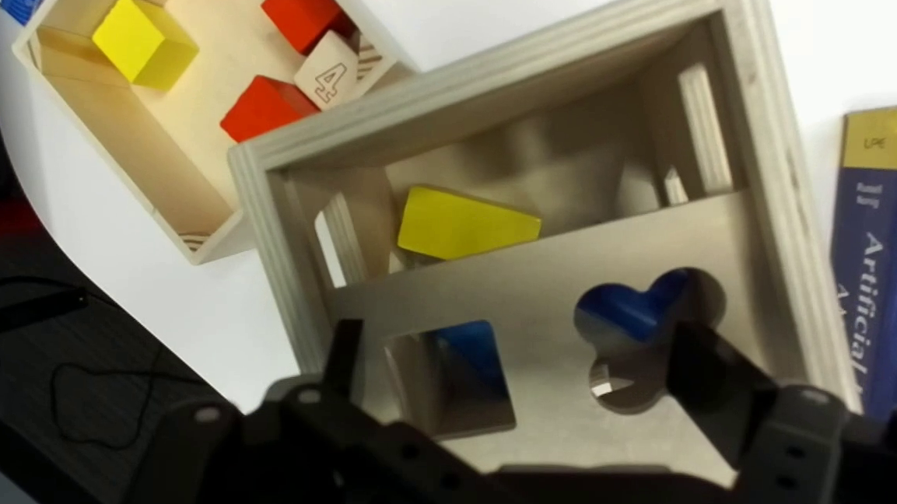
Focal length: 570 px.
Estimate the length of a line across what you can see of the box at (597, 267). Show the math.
Actual size ~ 13.9 cm
Opposite edges: (302, 368), (809, 195)
Apparent size = sqrt((809 - 302)**2 + (368 - 195)**2) = 536 px
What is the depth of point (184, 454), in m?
0.097
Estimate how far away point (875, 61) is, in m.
0.241
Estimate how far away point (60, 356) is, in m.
1.354
